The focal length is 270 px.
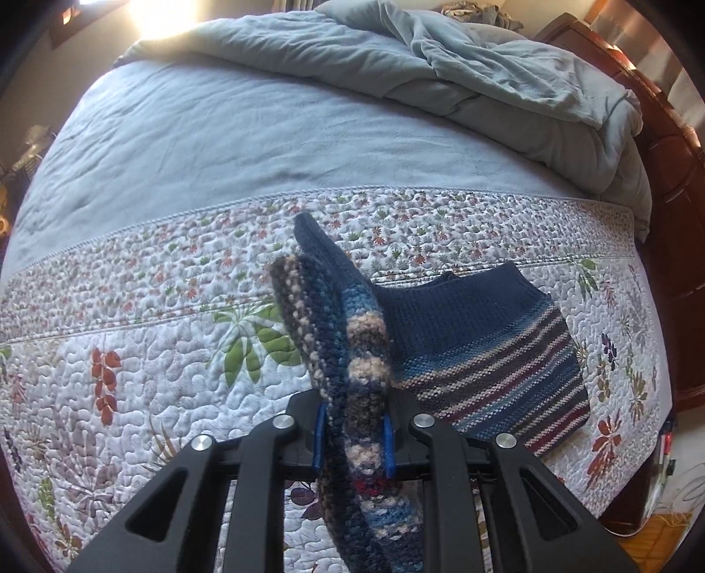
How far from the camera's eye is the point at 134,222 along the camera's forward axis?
308 millimetres

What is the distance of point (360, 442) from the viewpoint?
0.080m

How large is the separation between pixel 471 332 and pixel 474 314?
2.7 cm

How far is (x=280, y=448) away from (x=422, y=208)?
39.6 cm

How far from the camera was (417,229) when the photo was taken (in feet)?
1.229

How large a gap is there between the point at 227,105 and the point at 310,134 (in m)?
0.225

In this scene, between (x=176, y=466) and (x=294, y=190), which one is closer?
(x=176, y=466)

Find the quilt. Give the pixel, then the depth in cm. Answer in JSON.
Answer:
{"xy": [154, 352], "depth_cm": 25.4}

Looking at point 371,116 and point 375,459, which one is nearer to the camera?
point 375,459

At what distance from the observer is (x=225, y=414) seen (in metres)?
0.252

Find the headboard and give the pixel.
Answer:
[673, 220]

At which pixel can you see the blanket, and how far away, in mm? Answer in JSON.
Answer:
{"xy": [220, 132], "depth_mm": 397}

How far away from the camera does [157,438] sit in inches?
8.57

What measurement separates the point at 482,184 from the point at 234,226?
43.7 cm

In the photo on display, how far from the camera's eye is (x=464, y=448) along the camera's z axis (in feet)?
0.227

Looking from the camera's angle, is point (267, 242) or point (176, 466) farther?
point (267, 242)

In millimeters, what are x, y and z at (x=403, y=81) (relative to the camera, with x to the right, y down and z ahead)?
(111, -472, 436)

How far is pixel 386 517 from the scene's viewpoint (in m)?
0.068

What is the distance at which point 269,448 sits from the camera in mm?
65

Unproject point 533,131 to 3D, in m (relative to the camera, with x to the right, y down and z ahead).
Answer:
(0.422, -0.392, 0.431)
